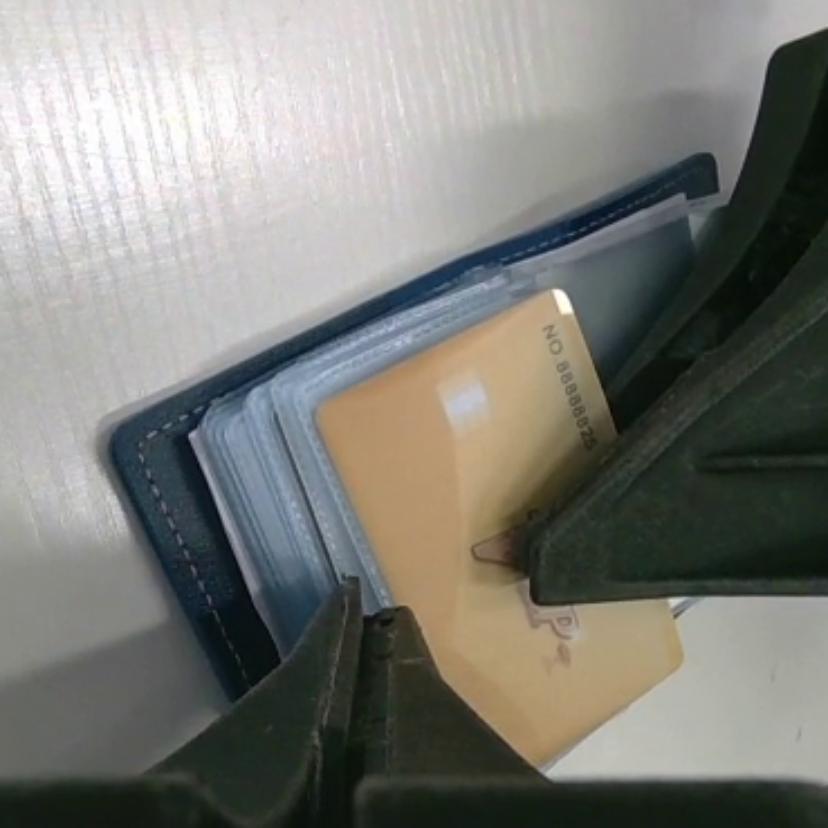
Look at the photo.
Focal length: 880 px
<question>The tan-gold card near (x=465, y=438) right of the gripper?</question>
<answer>yes</answer>
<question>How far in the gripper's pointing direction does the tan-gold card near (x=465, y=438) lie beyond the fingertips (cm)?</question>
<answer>3 centimeters</answer>
